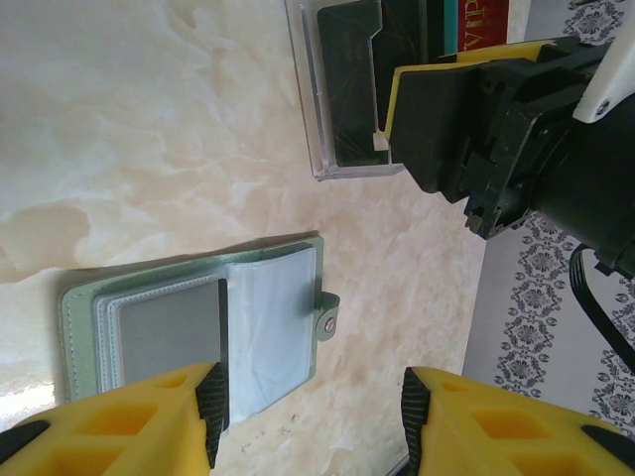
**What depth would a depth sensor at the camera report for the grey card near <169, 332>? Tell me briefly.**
Roughly 17.0 centimeters from the viewpoint.

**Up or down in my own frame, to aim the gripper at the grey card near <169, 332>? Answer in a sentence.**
It's down in the gripper's frame.

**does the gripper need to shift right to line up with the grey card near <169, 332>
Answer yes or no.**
No

